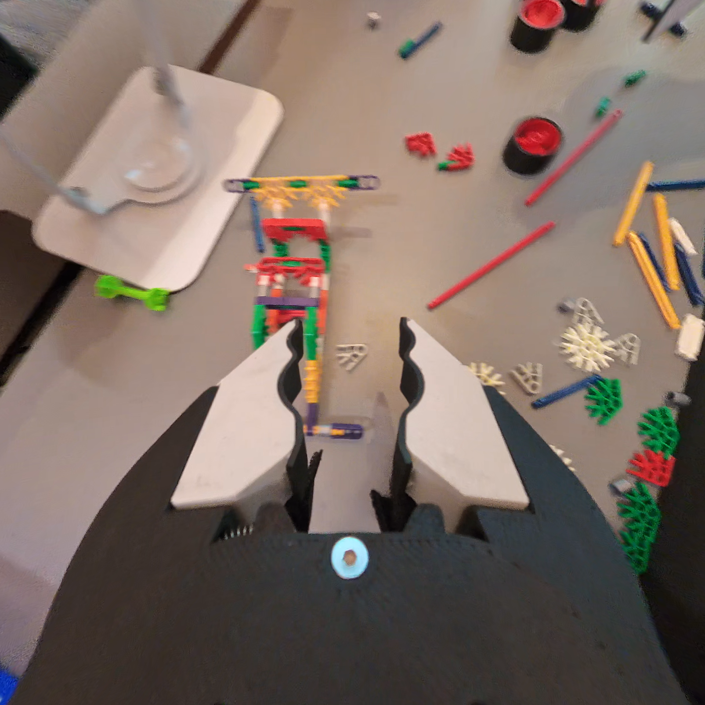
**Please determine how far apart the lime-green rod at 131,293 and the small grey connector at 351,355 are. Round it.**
19 centimeters.

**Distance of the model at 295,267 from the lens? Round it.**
22 centimeters.

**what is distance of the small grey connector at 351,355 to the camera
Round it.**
24 centimeters.

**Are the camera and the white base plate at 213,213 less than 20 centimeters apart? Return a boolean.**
False

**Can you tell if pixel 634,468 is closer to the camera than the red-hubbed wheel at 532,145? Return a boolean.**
True

